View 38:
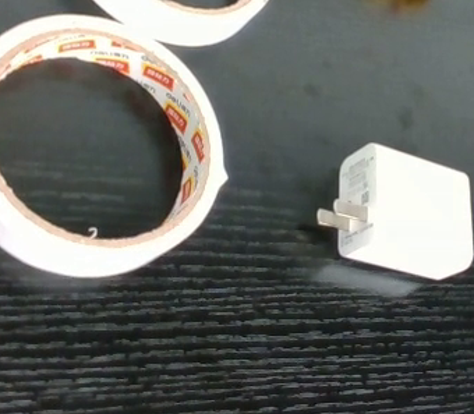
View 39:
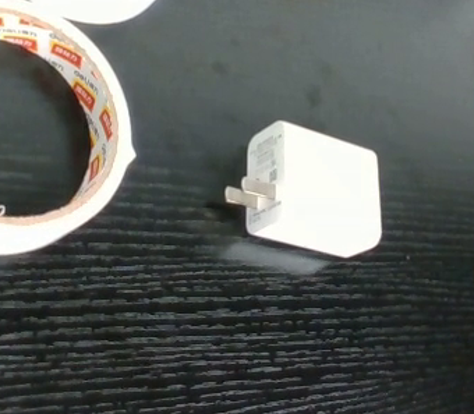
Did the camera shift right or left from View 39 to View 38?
left
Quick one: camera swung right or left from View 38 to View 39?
right
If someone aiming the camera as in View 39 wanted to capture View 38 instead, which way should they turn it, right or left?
left
